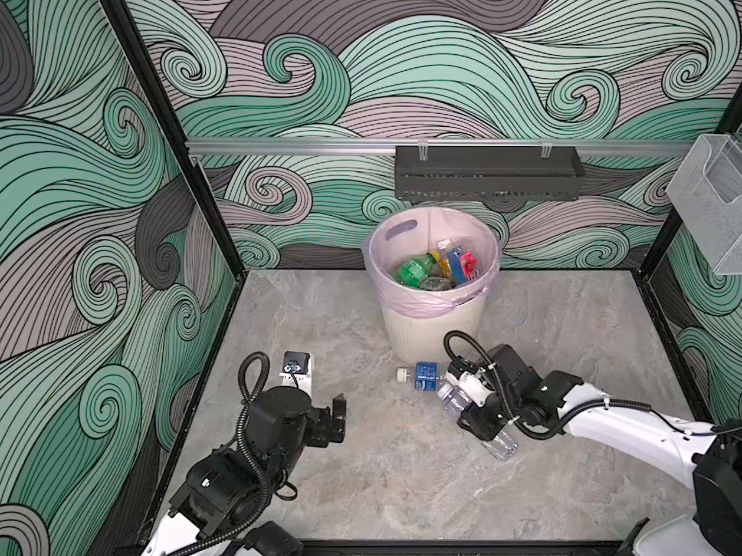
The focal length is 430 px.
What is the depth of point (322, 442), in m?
0.638
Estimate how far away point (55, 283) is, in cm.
65.6
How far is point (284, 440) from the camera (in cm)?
51.5
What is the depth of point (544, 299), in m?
1.175
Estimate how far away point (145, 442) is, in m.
0.865
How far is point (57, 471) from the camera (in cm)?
66.4
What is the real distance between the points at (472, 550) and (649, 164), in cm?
93.1
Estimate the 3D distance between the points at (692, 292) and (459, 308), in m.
0.652
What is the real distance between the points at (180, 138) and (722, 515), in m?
1.137
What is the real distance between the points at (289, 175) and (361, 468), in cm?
70.5
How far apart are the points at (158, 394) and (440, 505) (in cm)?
63.3
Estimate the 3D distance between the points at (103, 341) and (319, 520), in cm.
50.8
